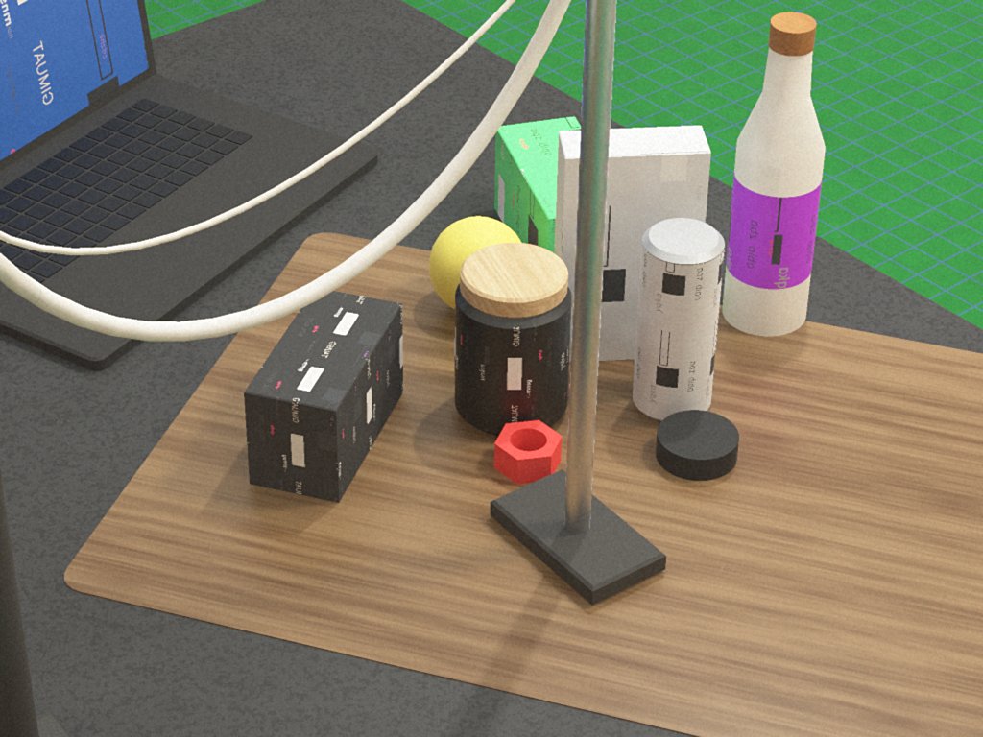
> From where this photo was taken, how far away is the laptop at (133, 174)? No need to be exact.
Roughly 174 centimetres.
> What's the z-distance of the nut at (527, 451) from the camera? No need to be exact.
Roughly 145 centimetres.
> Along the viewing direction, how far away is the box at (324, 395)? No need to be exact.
Roughly 141 centimetres.
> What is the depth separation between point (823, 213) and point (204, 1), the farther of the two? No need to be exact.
Roughly 52 centimetres.
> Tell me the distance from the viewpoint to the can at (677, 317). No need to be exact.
Roughly 146 centimetres.
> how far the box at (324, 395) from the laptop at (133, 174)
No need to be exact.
Roughly 41 centimetres.
